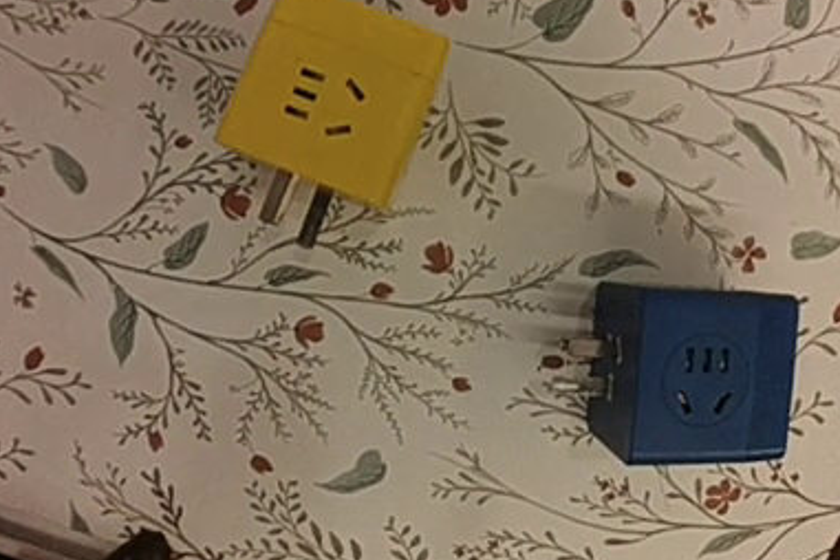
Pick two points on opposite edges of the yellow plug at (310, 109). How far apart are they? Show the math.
Actual size ~ 6.0 cm
Endpoints: (240, 77), (410, 155)
Apparent size = sqrt((410 - 240)**2 + (155 - 77)**2) = 187 px
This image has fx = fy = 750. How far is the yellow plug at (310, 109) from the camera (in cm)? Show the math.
Distance = focal length * actual size / apparent size = 750 * 6.0 / 187 = 24.1 cm
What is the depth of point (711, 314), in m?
0.238
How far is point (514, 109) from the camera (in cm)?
29.4
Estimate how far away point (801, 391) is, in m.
0.302
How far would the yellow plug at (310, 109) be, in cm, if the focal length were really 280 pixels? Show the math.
Distance = focal length * actual size / apparent size = 280 * 6.0 / 187 = 9.0 cm
